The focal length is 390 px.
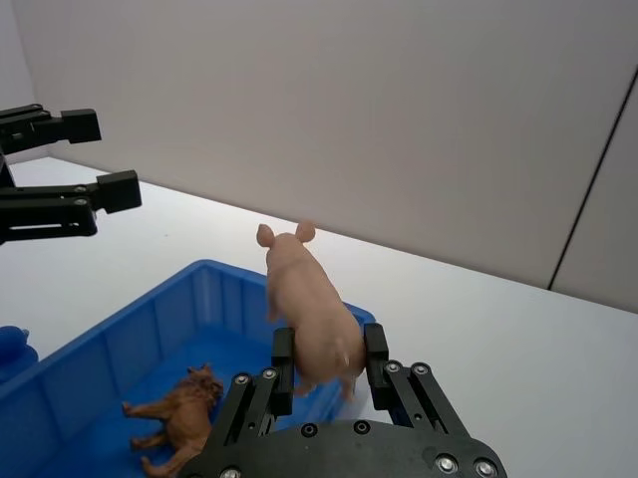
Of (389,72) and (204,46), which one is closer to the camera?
(389,72)

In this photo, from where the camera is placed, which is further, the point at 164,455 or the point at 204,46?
the point at 204,46

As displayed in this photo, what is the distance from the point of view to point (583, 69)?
400 millimetres

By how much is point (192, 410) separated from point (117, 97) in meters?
0.60

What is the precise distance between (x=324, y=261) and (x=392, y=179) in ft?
0.48

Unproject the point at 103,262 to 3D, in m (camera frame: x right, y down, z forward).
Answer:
(-0.272, 0.029, 0.496)

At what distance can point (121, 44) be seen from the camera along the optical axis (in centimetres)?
62.0

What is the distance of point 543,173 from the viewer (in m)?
0.45

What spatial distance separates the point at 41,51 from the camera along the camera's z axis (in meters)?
0.70

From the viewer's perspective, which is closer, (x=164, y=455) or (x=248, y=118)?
(x=164, y=455)

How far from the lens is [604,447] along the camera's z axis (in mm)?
305

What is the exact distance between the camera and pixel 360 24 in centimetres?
47.5

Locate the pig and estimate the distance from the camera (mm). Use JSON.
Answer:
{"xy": [308, 310], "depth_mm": 160}

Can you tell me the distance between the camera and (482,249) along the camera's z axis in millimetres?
522

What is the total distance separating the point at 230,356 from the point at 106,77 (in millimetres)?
563

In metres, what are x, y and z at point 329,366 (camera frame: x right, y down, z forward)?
(0.005, 0.049, 0.151)

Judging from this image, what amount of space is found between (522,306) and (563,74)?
0.26m

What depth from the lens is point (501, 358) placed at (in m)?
0.38
